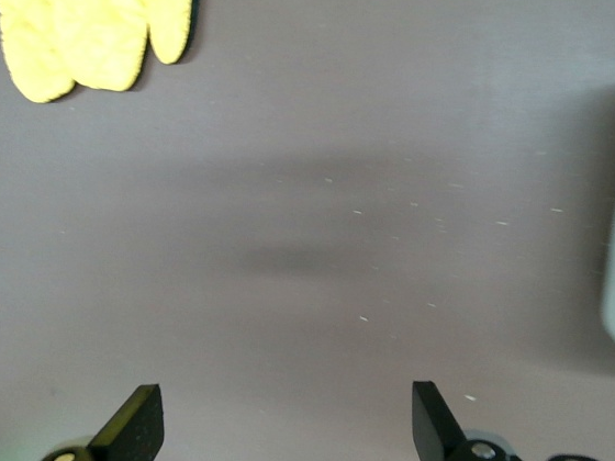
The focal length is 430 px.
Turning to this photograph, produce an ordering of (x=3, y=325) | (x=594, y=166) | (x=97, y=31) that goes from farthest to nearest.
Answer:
(x=3, y=325), (x=97, y=31), (x=594, y=166)

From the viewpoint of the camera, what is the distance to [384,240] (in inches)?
17.37

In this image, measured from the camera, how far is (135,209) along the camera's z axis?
522 millimetres

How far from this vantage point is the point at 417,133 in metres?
0.407

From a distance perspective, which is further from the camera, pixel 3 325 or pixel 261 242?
pixel 3 325

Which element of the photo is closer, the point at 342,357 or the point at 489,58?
the point at 489,58

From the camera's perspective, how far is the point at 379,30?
39.6 cm

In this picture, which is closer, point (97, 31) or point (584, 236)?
point (584, 236)

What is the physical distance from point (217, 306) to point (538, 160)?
382 millimetres

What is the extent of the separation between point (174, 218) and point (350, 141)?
0.231 meters

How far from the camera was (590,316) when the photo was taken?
400 millimetres

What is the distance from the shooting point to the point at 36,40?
0.486 metres

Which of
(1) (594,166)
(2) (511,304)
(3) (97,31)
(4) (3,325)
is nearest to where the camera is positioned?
(1) (594,166)

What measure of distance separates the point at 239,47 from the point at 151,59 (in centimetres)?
10.7

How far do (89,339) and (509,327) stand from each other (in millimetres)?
541

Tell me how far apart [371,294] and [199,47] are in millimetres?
321

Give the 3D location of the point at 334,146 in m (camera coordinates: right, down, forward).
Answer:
(0.027, -0.086, 0.434)

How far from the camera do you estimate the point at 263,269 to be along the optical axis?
19.31 inches

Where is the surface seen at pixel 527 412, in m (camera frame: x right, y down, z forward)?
(0.233, 0.193, 0.440)

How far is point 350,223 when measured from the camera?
1.468 ft

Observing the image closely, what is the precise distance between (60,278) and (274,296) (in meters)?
0.312

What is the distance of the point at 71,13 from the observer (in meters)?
0.449

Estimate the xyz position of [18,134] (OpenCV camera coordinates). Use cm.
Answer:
(-37.0, -12.3, 54.7)
